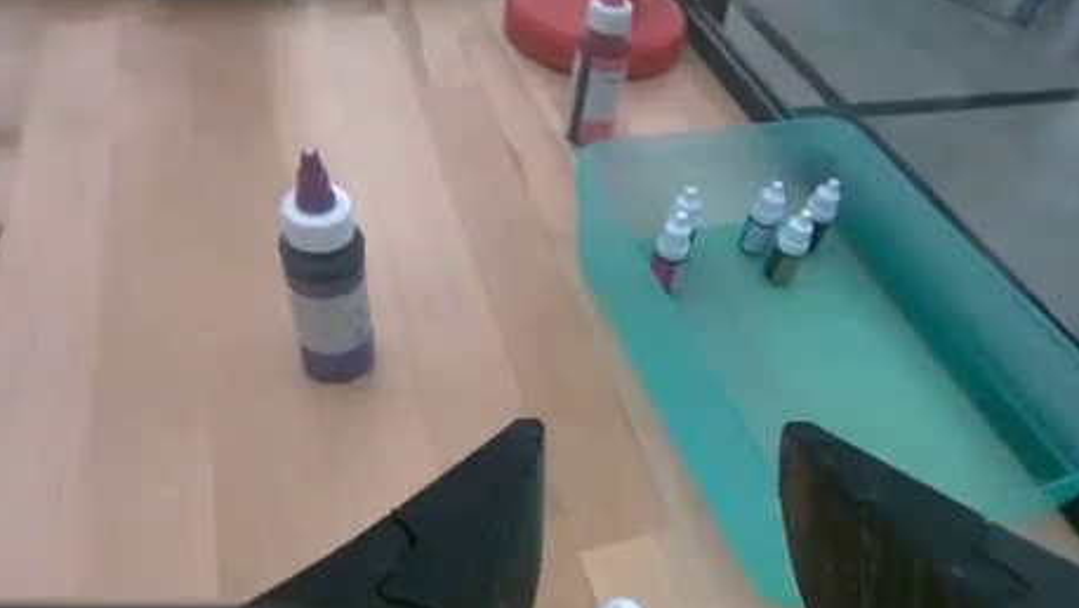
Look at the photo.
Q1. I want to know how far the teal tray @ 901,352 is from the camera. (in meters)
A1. 0.437 meters

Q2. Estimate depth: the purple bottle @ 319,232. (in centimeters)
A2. 30.4 centimeters

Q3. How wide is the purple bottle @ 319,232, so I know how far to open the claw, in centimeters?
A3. 3.2 centimeters

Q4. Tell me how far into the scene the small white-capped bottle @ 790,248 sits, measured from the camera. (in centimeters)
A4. 43.9 centimeters

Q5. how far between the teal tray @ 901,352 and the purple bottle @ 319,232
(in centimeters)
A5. 31.8 centimeters

